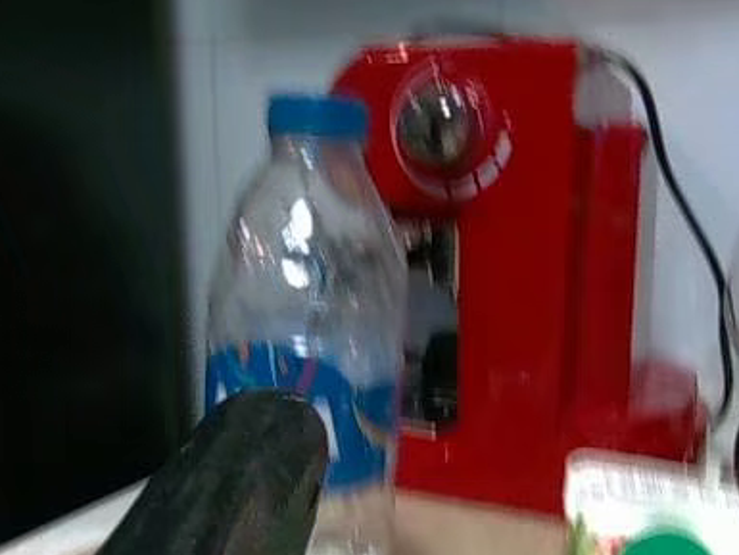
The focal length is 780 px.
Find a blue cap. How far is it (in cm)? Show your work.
Position in the image: (321, 116)
Edge pixels: (267, 112), (366, 119)
Size in pixels = √((366 - 267)² + (119 - 112)²) = 99 px
Physical size ≈ 2.9 cm
Depth = focal length × physical size / size in pixels = 780 × 2.9 / 99 = 22.8 cm
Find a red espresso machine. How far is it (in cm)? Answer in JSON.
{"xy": [507, 144], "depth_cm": 43.9}
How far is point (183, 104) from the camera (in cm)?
74.4
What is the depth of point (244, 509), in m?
0.071
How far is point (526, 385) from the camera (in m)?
0.460
